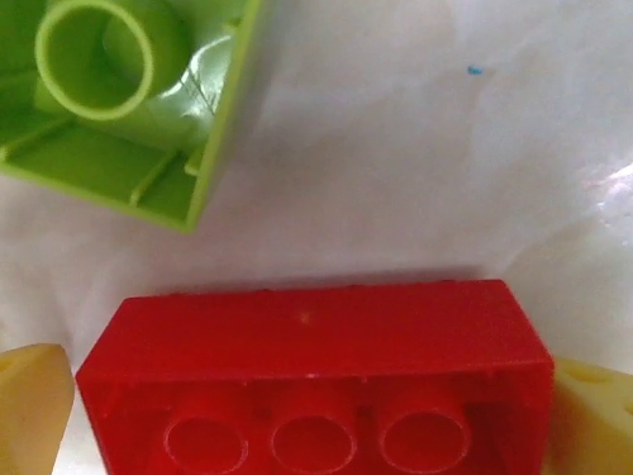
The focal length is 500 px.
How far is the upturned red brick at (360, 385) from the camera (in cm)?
6.7
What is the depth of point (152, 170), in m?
0.065
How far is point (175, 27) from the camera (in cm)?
6.2
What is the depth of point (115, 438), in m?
0.074
